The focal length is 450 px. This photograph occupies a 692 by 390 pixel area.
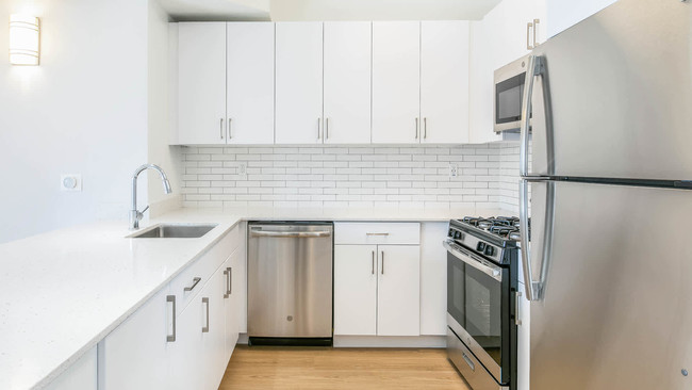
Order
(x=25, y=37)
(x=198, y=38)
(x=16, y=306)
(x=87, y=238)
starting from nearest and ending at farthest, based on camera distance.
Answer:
(x=16, y=306)
(x=87, y=238)
(x=25, y=37)
(x=198, y=38)

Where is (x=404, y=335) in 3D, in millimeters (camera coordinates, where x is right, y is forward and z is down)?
(391, 3051, 944)

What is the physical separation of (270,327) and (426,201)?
151cm

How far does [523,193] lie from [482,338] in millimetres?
1176

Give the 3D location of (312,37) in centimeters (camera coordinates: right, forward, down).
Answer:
(-24, 319, -111)

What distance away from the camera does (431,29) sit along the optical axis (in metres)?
3.19

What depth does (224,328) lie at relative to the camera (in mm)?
2492

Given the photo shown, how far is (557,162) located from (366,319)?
1962mm

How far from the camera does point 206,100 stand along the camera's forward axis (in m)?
3.21

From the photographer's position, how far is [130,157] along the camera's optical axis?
2814 mm

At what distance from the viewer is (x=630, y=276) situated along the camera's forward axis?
1087 mm

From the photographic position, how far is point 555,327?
144cm

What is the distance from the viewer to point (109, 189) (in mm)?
2822

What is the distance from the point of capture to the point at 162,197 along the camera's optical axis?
10.2 ft

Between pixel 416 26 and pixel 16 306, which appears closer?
pixel 16 306

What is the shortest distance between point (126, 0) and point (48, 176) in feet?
3.86

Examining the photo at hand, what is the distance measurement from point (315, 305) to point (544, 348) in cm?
175

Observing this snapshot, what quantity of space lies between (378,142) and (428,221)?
2.21 ft

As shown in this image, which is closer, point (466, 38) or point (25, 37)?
point (25, 37)

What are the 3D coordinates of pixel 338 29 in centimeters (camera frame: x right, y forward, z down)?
(-6, 319, -117)

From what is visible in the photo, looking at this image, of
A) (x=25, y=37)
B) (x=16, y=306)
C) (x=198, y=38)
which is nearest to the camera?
(x=16, y=306)

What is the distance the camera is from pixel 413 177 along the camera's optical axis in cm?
356

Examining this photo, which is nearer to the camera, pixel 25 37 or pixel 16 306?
pixel 16 306
